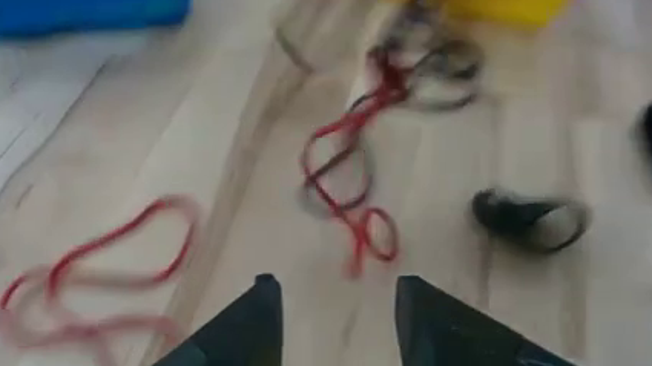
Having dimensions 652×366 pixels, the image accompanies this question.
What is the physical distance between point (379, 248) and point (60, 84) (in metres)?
0.200

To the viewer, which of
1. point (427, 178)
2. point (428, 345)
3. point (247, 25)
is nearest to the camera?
point (428, 345)

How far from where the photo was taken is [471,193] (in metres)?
0.259

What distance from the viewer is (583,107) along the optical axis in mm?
309

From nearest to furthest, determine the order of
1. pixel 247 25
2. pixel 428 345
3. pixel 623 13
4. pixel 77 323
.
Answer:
pixel 428 345
pixel 77 323
pixel 247 25
pixel 623 13

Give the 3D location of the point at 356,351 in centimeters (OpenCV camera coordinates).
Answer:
(1.2, 6.9, 20.0)

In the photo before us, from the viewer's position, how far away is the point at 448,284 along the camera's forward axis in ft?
0.737

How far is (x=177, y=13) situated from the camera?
1.021ft

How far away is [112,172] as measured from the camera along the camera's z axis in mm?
242

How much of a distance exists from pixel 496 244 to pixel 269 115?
136 mm

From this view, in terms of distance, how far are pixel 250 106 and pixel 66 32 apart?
13.1 cm

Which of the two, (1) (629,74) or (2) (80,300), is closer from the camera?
(2) (80,300)

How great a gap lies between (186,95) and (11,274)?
0.130m

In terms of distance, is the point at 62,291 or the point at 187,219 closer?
the point at 62,291

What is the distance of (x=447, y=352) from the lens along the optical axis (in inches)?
3.05

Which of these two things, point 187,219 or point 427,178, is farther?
point 427,178

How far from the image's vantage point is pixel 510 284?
0.749 ft

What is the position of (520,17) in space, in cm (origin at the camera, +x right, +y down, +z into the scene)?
(13.0, -11.1, 34.7)

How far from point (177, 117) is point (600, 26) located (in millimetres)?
298

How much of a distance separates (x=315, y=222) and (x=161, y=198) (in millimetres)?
75

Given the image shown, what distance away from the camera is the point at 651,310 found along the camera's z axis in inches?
9.00

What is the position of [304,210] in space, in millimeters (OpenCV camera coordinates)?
(-11, 14, 240)

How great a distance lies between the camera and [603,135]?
0.972 ft
